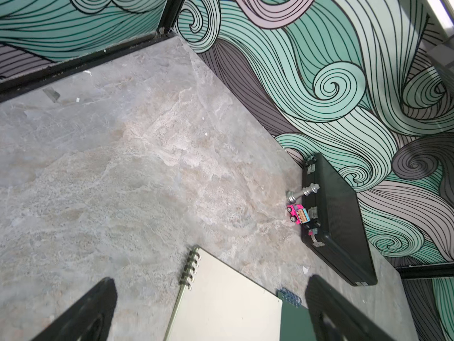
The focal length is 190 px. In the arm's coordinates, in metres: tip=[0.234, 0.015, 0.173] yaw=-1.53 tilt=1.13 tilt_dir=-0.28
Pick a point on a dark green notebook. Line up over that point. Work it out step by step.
Dark green notebook: at (296, 324)
Where the gripper would land: (126, 295)
Offset right in the picture ≈ 0.301 m
Offset up in the picture ≈ -0.038 m
Picture right, in the arm's axes = (cos(yaw), sin(yaw)) = (cos(-1.53), sin(-1.53)) = (0.041, -0.999)
Picture up, in the arm's axes = (-sin(yaw), cos(yaw)) = (0.999, 0.041)
Move = offset right * picture right + offset up * picture up = 0.301 * (0.041, -0.999) + (-0.038) * (0.999, 0.041) = (-0.026, -0.302) m
New position = tip + move = (0.234, 0.015) + (-0.026, -0.302) = (0.208, -0.287) m
Length of the move = sqrt((-0.026)^2 + (-0.302)^2) = 0.303 m
Lined up before moving (within 0.02 m)? 0.303 >= 0.02, so no
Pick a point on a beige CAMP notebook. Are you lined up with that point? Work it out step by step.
Beige CAMP notebook: at (224, 308)
Where the gripper would land: (126, 295)
Offset right in the picture ≈ 0.140 m
Offset up in the picture ≈ -0.014 m
Picture right, in the arm's axes = (cos(yaw), sin(yaw)) = (cos(-1.53), sin(-1.53)) = (0.041, -0.999)
Picture up, in the arm's axes = (-sin(yaw), cos(yaw)) = (0.999, 0.041)
Move = offset right * picture right + offset up * picture up = 0.140 * (0.041, -0.999) + (-0.014) * (0.999, 0.041) = (-0.008, -0.140) m
New position = tip + move = (0.234, 0.015) + (-0.008, -0.140) = (0.226, -0.125) m
Length of the move = sqrt((-0.008)^2 + (-0.140)^2) = 0.140 m
Lined up (within 0.02 m)? 0.140 >= 0.02, so no
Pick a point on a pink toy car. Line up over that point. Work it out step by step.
Pink toy car: at (300, 217)
Where the gripper would land: (126, 295)
Offset right in the picture ≈ 0.352 m
Offset up in the picture ≈ 0.152 m
Picture right, in the arm's axes = (cos(yaw), sin(yaw)) = (cos(-1.53), sin(-1.53)) = (0.041, -0.999)
Picture up, in the arm's axes = (-sin(yaw), cos(yaw)) = (0.999, 0.041)
Move = offset right * picture right + offset up * picture up = 0.352 * (0.041, -0.999) + 0.152 * (0.999, 0.041) = (0.166, -0.345) m
New position = tip + move = (0.234, 0.015) + (0.166, -0.345) = (0.400, -0.330) m
Length of the move = sqrt(0.166^2 + (-0.345)^2) = 0.383 m
Lined up before moving (within 0.02 m)? 0.383 >= 0.02, so no
